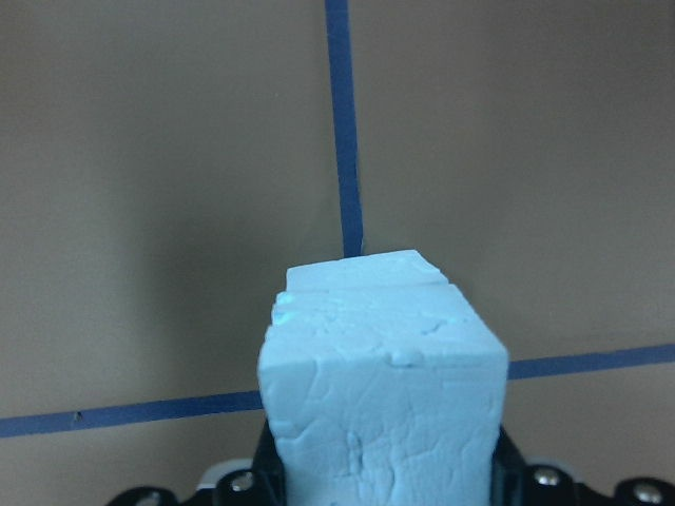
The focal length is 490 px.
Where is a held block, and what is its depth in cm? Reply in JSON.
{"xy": [385, 381], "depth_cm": 12.5}
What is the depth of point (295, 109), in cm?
21.7
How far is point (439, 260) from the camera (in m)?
0.239
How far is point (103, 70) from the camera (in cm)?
20.9
